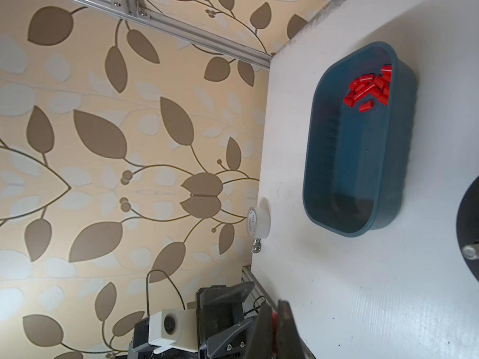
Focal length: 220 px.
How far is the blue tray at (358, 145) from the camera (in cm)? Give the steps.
True size: about 16.4 cm
Edges: (309, 132), (409, 144)
Apparent size = sqrt((409 - 309)^2 + (144 - 132)^2) = 101 px
Distance from the camera = focal length * true size / apparent size = 220 * 16.4 / 101 = 35.7 cm
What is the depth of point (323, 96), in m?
0.395
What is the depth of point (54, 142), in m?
0.595
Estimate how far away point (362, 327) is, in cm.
35.7
